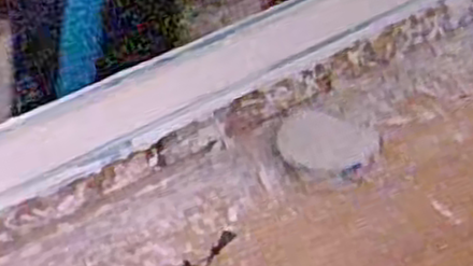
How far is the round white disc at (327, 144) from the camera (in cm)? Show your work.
Endpoints: (276, 130), (373, 163)
Actual span ≈ 9.3 cm
Apparent span = √((373 - 276)² + (163 - 130)²) = 102 px
Focal length ≈ 810 px
Distance = focal length · actual span / apparent span = 810 · 9.3 / 102 = 73.9 cm
